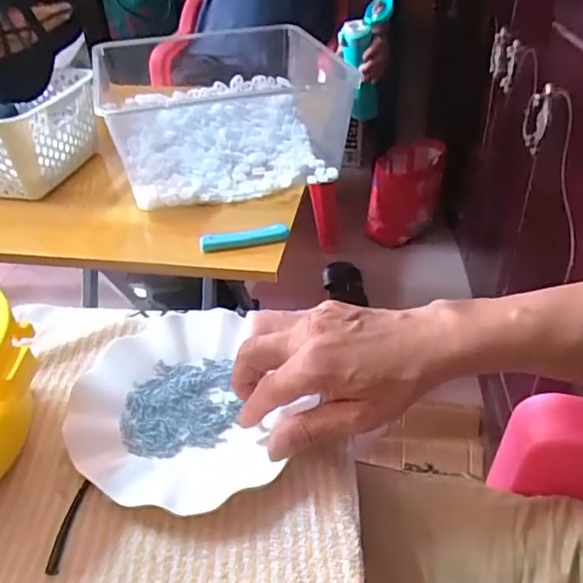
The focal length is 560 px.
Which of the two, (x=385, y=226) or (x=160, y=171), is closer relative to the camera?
(x=160, y=171)

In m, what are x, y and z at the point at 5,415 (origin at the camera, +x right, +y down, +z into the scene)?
(-0.180, 0.078, 0.352)

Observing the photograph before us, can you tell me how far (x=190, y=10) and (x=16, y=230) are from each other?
1015 millimetres

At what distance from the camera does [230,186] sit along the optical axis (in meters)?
0.728

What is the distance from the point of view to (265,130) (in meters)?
0.835

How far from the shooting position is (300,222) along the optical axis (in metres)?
1.486

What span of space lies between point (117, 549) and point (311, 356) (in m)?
0.173

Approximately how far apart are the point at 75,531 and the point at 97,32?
168.7 centimetres

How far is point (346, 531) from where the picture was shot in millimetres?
351

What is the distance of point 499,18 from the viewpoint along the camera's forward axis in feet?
3.531

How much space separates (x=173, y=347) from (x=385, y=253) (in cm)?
108.9

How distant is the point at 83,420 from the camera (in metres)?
0.410

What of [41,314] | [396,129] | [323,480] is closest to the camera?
[323,480]

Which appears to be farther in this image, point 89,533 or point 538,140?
point 538,140

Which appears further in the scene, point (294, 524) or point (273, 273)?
point (273, 273)

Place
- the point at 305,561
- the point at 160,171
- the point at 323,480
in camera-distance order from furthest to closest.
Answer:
the point at 160,171
the point at 323,480
the point at 305,561

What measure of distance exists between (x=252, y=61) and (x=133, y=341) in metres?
1.079

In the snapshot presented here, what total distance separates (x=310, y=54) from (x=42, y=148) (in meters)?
0.540

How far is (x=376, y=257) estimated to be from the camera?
1.492m

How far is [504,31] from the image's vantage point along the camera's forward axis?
103.1cm

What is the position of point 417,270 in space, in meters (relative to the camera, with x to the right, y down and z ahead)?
(0.333, -0.057, 1.476)

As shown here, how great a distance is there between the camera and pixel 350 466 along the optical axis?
394 mm

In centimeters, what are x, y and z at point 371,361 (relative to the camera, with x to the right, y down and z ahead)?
(5.0, 4.4, 35.0)
